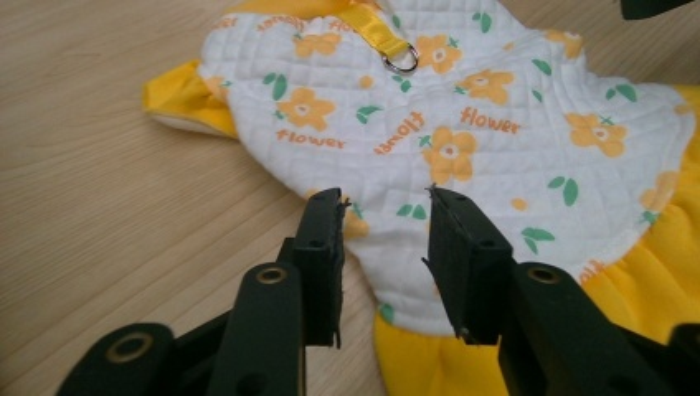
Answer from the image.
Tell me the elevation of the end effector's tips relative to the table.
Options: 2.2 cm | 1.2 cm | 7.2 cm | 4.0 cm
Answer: 4.0 cm
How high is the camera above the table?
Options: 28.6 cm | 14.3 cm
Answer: 14.3 cm
